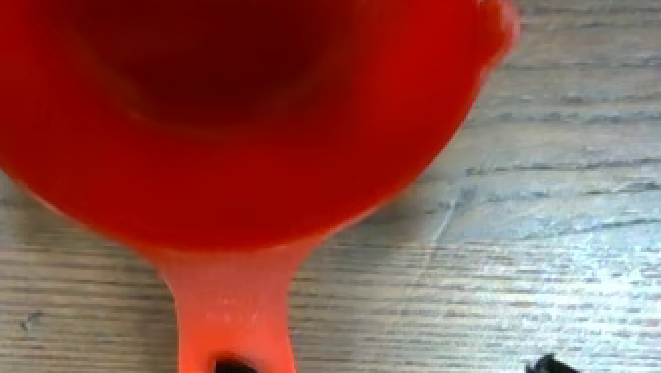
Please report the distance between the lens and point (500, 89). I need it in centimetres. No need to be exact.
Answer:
approx. 11cm
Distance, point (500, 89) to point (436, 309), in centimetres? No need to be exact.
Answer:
approx. 4cm
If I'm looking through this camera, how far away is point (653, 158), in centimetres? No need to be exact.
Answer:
approx. 12cm
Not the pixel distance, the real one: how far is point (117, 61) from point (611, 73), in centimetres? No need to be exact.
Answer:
approx. 8cm
